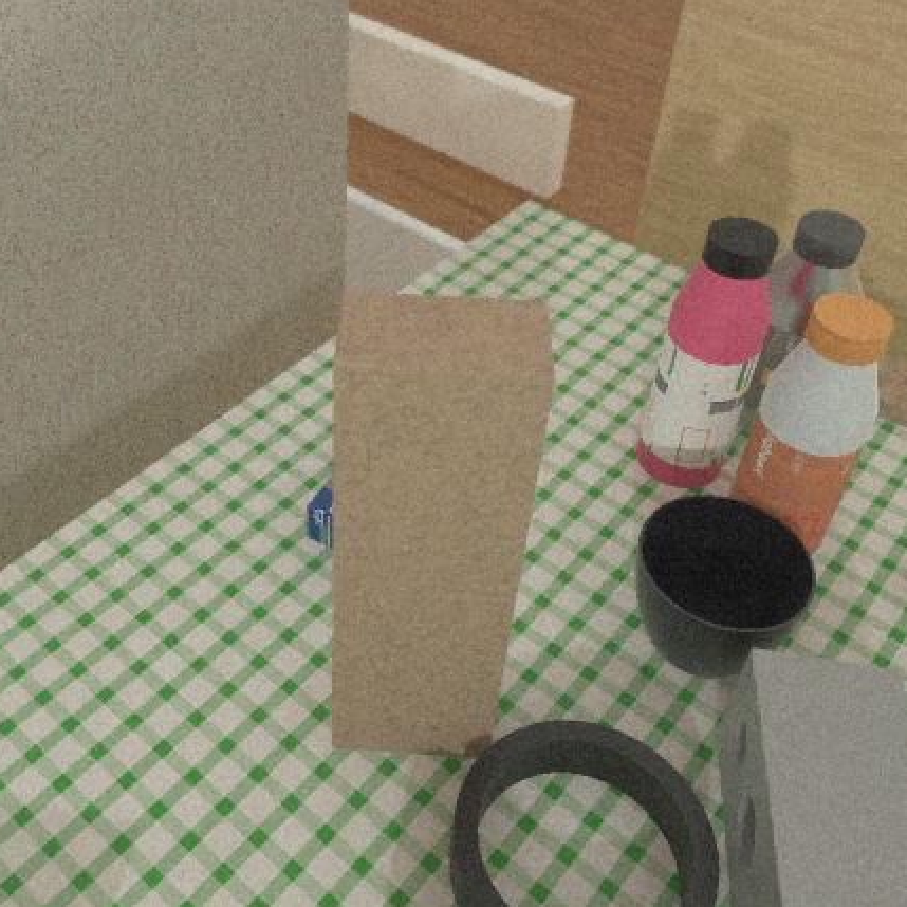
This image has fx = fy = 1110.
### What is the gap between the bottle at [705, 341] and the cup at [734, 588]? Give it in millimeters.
50

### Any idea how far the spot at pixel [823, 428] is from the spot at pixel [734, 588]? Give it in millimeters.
93

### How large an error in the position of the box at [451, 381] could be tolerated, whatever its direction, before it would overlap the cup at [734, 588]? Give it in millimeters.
65

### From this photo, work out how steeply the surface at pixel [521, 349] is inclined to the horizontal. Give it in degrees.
0

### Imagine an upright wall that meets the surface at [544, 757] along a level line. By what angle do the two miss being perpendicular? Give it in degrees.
90

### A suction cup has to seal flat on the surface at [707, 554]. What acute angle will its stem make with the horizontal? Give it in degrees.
17

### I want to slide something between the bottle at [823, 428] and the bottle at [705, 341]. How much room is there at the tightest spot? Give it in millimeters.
19

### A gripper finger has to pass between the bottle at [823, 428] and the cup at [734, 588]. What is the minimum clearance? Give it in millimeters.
7

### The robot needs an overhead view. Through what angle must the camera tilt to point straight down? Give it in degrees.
44

